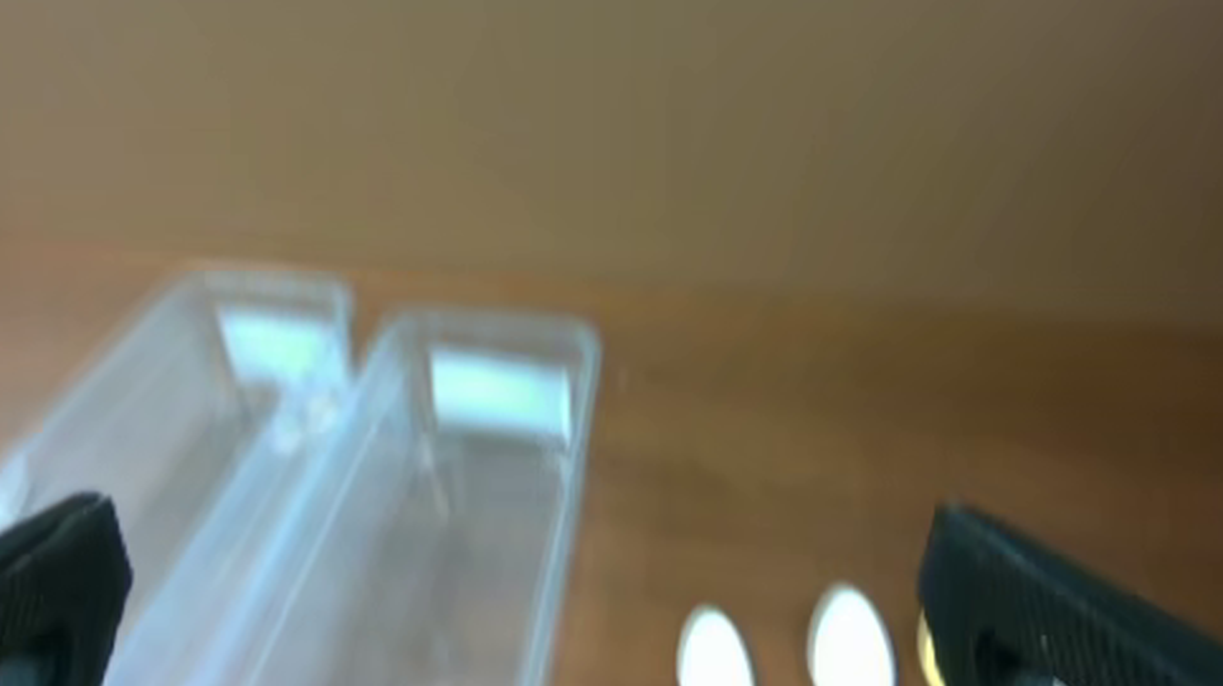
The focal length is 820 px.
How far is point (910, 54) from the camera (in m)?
0.517
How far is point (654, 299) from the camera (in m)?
0.637
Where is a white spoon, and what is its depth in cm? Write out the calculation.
Pixel: (712, 656)
Opposite edges: (679, 650), (745, 650)
Size in the image = 745 - 679 = 66 px
Physical size ≈ 3.2 cm
Distance = focal length * physical size / size in the image = 820 * 3.2 / 66 = 39.8 cm
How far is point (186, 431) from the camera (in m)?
0.551
